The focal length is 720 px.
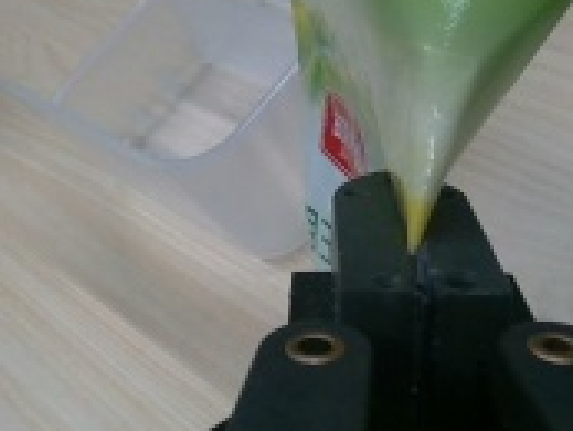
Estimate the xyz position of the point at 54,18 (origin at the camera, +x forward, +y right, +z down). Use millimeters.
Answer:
(467, -148, -127)

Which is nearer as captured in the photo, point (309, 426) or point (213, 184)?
point (309, 426)

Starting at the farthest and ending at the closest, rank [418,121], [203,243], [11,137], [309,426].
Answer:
[11,137], [203,243], [418,121], [309,426]

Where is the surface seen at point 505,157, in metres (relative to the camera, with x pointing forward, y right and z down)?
(0.303, 0.094, -0.025)

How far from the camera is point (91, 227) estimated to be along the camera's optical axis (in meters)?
0.36

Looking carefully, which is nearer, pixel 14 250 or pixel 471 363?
pixel 471 363

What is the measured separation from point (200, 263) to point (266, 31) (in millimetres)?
122

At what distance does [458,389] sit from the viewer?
0.265 ft

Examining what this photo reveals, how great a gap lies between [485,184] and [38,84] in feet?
0.91

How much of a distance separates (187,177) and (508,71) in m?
0.17

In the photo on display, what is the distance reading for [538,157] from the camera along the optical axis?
297 millimetres

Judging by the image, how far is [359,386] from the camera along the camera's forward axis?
0.07 metres

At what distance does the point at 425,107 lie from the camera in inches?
3.46

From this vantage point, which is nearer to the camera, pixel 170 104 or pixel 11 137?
pixel 170 104

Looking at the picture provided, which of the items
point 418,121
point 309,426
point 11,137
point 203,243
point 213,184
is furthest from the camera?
point 11,137

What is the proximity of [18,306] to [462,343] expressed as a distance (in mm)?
310

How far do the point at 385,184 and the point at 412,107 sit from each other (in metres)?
0.03

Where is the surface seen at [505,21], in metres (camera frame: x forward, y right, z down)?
(0.083, 0.026, -0.023)

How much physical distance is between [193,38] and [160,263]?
125mm

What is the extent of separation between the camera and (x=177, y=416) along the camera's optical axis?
0.29m

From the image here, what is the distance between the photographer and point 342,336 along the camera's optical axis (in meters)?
0.07

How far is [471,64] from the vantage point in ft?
0.28

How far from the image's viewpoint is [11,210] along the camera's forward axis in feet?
1.27
